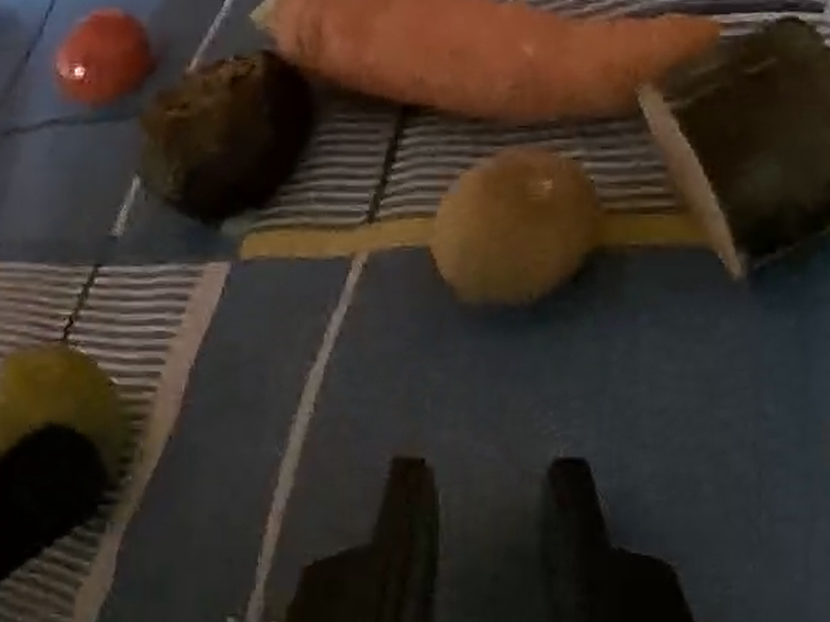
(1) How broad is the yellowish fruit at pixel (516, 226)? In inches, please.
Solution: About 1.1 in.
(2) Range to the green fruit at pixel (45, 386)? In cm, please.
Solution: About 15.1 cm.
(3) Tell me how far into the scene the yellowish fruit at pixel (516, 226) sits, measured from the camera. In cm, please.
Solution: The camera is 13.8 cm from the yellowish fruit at pixel (516, 226).
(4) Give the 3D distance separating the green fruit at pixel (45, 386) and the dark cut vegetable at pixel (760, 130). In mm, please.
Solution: About 135 mm.
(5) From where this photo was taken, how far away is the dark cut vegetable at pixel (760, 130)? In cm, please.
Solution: The depth is 11.7 cm.
